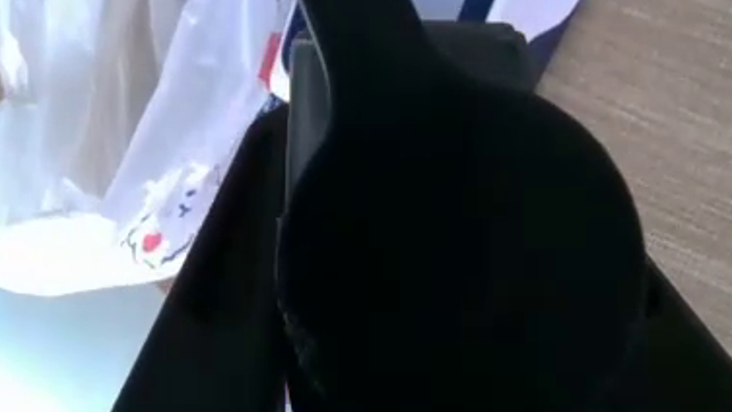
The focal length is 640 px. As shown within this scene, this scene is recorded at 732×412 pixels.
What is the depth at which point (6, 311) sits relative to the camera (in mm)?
1784

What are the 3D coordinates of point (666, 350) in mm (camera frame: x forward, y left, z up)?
(79, -36, -17)

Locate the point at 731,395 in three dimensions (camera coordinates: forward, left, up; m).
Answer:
(0.075, -0.042, -0.021)

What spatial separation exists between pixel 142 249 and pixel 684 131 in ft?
0.772

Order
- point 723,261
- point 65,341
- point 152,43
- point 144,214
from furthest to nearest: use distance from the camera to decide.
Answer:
point 65,341, point 152,43, point 144,214, point 723,261

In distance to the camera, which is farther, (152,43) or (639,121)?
(152,43)

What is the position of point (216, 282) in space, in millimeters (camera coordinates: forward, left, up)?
(86, 20, -10)

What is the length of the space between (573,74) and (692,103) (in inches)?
1.70

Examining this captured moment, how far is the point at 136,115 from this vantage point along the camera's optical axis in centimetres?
36.8

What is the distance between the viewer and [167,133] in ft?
0.849

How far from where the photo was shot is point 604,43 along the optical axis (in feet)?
0.788

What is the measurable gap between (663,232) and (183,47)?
199mm

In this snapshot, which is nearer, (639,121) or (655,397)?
(655,397)

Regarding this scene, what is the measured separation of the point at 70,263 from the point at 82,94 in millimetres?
126

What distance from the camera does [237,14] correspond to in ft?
0.804

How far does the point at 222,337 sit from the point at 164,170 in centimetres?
19.4

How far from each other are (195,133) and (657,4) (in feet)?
0.603

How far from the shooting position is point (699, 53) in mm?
223

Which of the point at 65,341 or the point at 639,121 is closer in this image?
the point at 639,121

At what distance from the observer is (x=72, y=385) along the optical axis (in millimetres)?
1599

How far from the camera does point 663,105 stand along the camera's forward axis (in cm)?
22.9

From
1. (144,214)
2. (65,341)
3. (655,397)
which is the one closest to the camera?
(655,397)

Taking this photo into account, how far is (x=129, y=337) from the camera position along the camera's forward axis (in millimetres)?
1498
